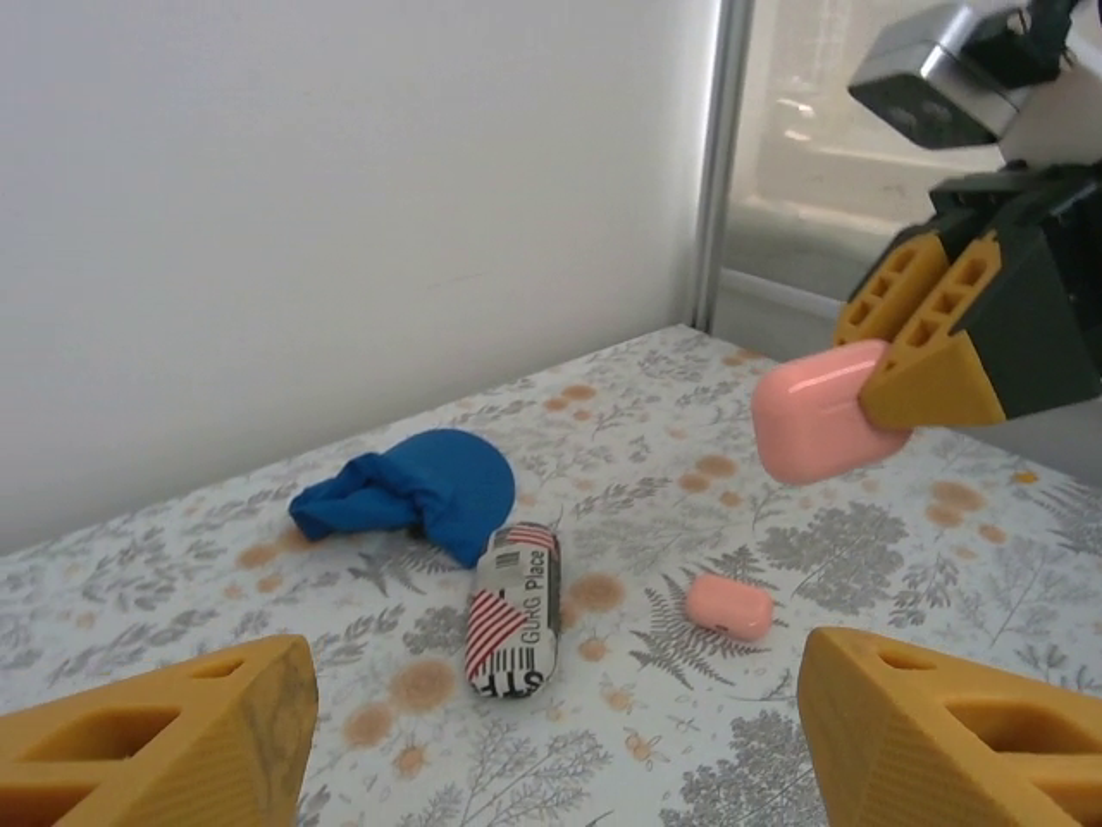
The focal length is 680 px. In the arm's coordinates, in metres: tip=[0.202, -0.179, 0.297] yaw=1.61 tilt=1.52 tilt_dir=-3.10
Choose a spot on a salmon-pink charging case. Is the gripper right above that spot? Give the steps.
Salmon-pink charging case: at (813, 431)
Where the gripper would land: below the image
Offset right in the image ≈ 0.087 m
Offset up in the image ≈ 0.135 m
Image right, in the arm's axes = (cos(yaw), sin(yaw)) = (cos(1.61), sin(1.61)) = (-0.039, 0.999)
Image up, in the arm's axes = (-sin(yaw), cos(yaw)) = (-0.999, -0.039)
Move = offset right * image right + offset up * image up = 0.087 * (-0.039, 0.999) + 0.135 * (-0.999, -0.039) = (-0.138, 0.082) m
Goal = tip + move = (0.202, -0.179) + (-0.138, 0.082) = (0.064, -0.097) m
Length of the move = sqrt((-0.138)^2 + 0.082^2) = 0.161 m
Lined up (within 0.02 m)? 0.161 >= 0.02, so no
